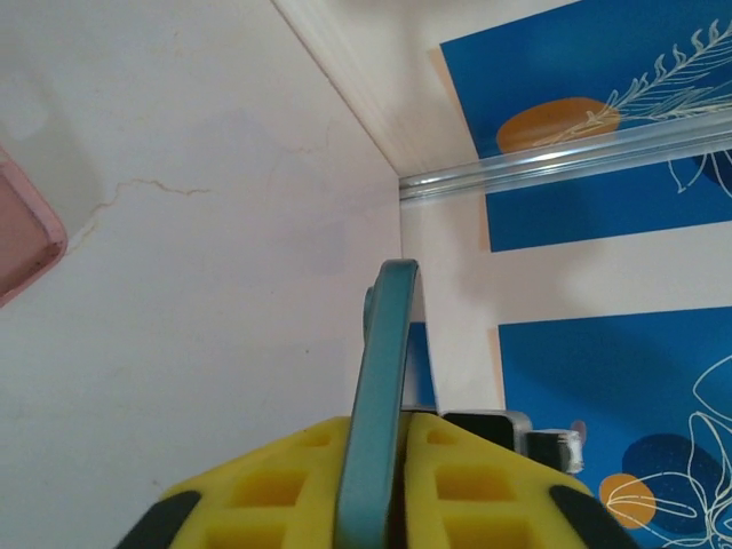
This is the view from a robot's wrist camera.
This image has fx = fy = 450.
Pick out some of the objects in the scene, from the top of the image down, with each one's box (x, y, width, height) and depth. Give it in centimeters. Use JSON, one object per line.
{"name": "blue art print", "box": [443, 0, 289, 252], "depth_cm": 50.2}
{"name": "clear plastic tube", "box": [400, 110, 332, 91], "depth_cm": 60.8}
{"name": "pink tray", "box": [0, 148, 67, 159], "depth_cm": 18.7}
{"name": "blue art print", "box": [499, 308, 233, 241], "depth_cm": 56.3}

